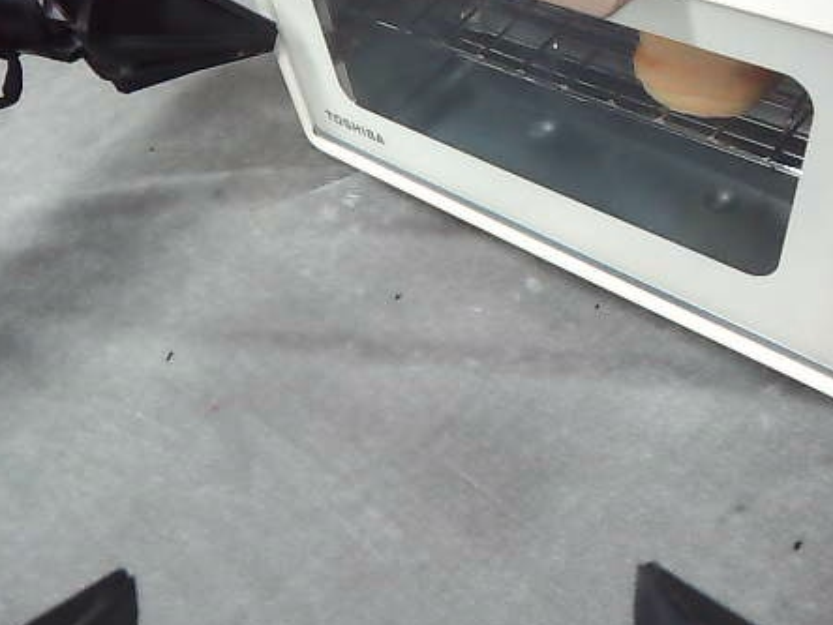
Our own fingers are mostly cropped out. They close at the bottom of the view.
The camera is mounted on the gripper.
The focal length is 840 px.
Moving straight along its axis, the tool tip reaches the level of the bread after 21 centimetres.
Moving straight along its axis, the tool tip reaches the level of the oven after 15 centimetres.
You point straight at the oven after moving 12 centimetres right and 5 centimetres up.
